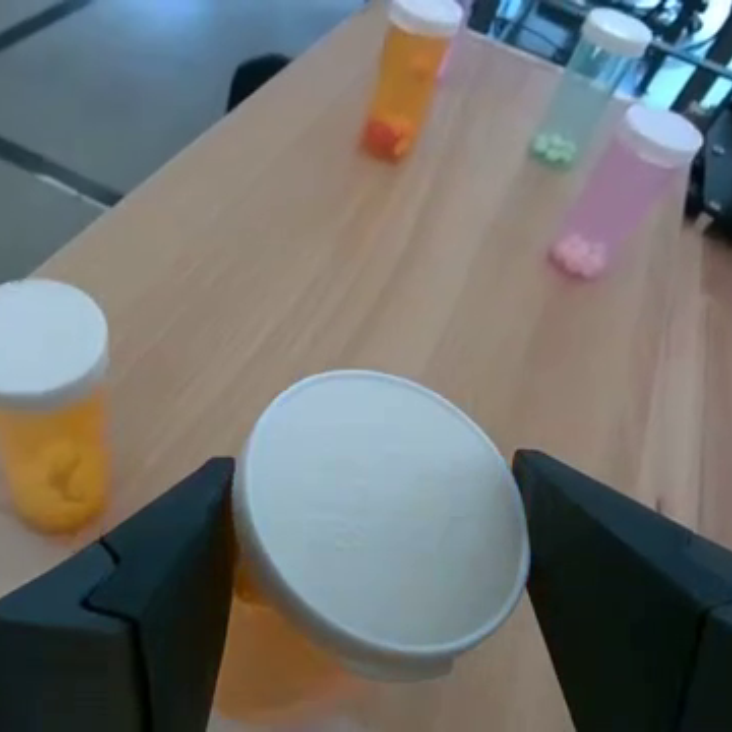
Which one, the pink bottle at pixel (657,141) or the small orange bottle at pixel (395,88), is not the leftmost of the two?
the pink bottle
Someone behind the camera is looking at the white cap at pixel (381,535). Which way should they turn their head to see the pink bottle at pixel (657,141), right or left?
right
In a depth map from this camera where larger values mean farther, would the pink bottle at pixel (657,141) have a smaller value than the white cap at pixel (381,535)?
no
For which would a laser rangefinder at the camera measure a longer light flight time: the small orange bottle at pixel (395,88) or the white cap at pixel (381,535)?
the small orange bottle
